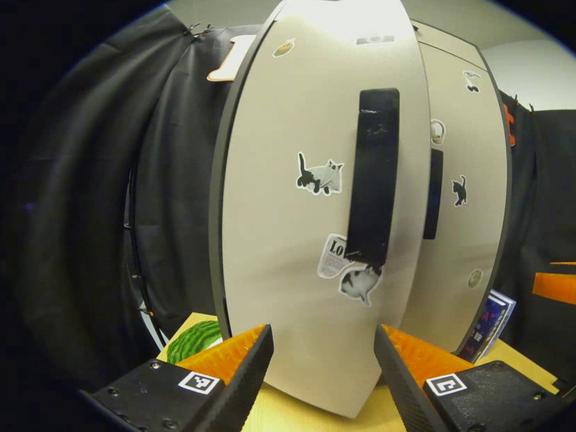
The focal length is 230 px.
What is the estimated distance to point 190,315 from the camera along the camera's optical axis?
2.416 feet

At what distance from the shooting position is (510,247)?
556 millimetres

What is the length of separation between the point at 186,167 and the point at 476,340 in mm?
1043

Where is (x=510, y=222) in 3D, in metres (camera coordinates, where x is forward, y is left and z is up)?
(0.551, -0.876, -0.006)

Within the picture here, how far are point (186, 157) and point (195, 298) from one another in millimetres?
569

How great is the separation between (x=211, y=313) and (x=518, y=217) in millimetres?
1335

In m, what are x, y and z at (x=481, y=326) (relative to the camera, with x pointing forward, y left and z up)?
(0.322, -0.466, -0.309)

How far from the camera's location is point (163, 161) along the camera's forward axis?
25.72 inches

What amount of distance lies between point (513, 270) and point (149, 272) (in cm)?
146.2

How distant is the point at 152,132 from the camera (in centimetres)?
60.8

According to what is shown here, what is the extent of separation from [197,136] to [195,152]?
0.210 ft

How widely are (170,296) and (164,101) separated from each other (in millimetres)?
792

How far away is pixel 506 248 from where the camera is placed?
0.561m

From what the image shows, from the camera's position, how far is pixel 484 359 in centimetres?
30.2

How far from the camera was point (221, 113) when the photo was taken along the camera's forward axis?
661 mm

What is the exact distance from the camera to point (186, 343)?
1.338 feet

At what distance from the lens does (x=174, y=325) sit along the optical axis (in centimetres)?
69.0

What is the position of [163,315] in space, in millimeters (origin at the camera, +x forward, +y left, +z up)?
(670, 498, -406)
